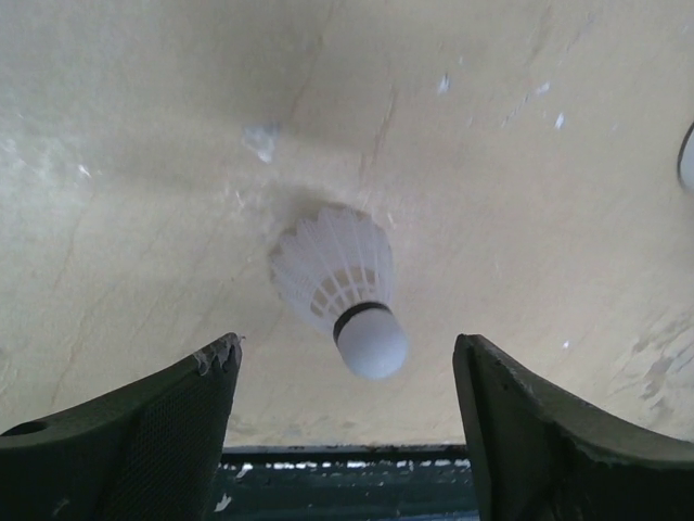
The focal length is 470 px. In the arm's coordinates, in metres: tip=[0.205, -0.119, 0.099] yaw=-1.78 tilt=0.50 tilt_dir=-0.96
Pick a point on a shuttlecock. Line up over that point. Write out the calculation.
Shuttlecock: pixel (344, 282)
Going straight down, the gripper lands at: (311, 257)
Gap right in the image ≈ 0.010 m
Gap up in the image ≈ -0.005 m
Image right, in the arm's axes = (cos(yaw), sin(yaw)) = (cos(-1.78), sin(-1.78)) = (-0.208, -0.978)
Image up, in the arm's axes = (-sin(yaw), cos(yaw)) = (0.978, -0.208)
Move = gap right * image right + gap up * image up = 0.010 * (-0.208, -0.978) + (-0.005) * (0.978, -0.208) = (-0.007, -0.009) m
New position = tip + move = (0.205, -0.119) + (-0.007, -0.009) = (0.198, -0.128) m
Distance to move = sqrt((-0.007)^2 + (-0.009)^2) = 0.011 m
Lined up before the move (within 0.02 m)? 0.011 < 0.02, so yes
